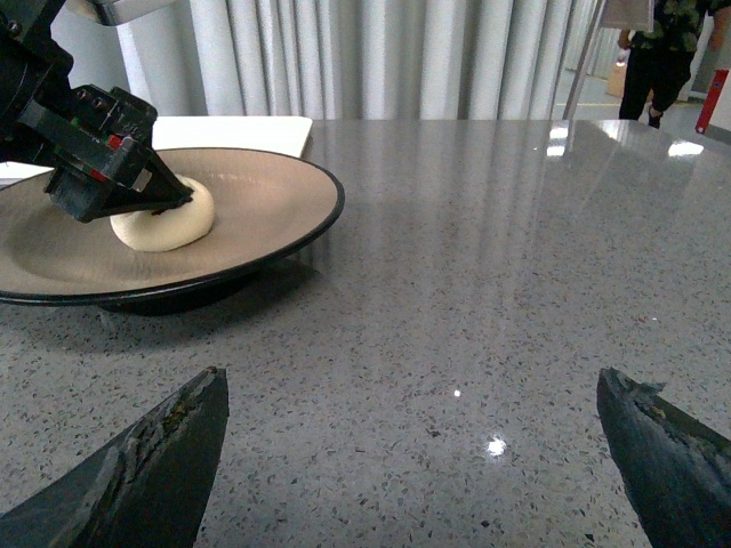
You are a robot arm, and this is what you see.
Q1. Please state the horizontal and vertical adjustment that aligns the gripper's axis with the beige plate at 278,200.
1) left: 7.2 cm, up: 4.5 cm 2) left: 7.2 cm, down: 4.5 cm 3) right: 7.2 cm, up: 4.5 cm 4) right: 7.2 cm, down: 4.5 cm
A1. 2) left: 7.2 cm, down: 4.5 cm

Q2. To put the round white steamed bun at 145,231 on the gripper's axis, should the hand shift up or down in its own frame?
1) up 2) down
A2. 2) down

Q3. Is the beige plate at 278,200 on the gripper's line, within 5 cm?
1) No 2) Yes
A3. 1) No

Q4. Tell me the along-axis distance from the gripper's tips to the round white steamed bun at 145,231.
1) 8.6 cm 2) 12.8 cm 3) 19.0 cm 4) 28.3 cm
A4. 3) 19.0 cm

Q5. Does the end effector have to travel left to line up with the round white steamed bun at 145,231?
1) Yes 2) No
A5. 1) Yes

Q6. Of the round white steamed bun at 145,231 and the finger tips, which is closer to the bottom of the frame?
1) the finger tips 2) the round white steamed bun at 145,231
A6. 1) the finger tips

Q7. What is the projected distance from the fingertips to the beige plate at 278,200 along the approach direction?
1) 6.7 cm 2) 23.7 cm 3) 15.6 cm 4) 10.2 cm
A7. 2) 23.7 cm

